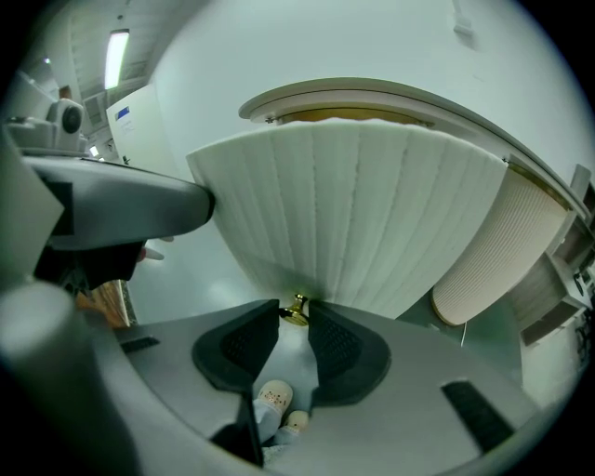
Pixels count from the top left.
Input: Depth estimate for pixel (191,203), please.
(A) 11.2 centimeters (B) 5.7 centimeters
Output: B
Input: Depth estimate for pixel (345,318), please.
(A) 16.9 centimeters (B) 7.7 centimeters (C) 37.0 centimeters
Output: B
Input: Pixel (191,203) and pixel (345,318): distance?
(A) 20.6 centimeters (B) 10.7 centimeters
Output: B
